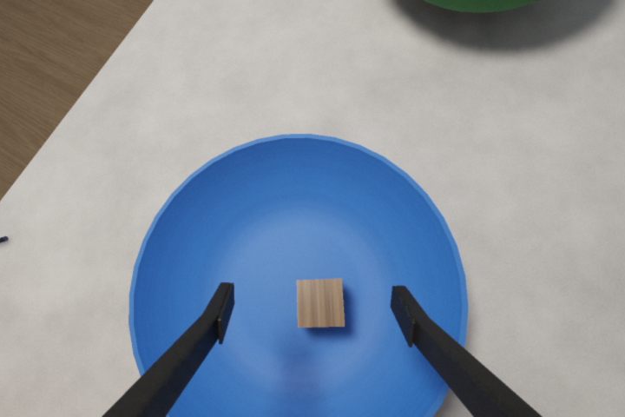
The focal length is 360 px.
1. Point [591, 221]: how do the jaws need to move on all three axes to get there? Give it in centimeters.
right by 18.0 / up by 0.9 / forward by 7.4
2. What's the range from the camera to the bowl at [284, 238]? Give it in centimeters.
24.4
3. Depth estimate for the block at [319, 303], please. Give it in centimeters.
20.3
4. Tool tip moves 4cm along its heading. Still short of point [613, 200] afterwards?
Yep
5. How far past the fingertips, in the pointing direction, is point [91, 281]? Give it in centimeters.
9.3
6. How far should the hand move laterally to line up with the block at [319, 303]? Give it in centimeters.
right by 0.6
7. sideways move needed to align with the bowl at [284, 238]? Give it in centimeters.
left by 1.5
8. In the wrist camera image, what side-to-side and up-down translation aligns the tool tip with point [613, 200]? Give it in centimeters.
right by 19.6 / up by 2.1
